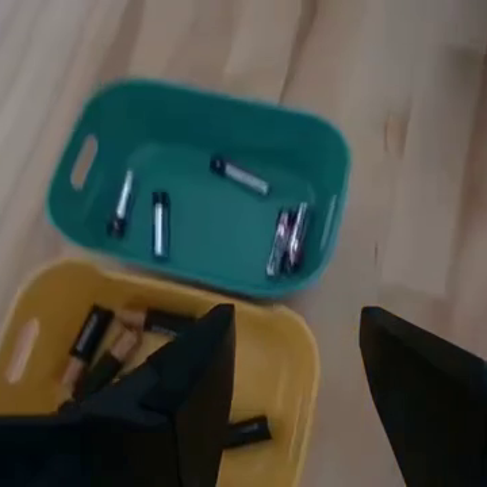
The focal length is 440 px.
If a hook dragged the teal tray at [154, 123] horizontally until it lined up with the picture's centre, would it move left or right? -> right
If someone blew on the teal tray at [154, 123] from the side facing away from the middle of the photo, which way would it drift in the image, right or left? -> right
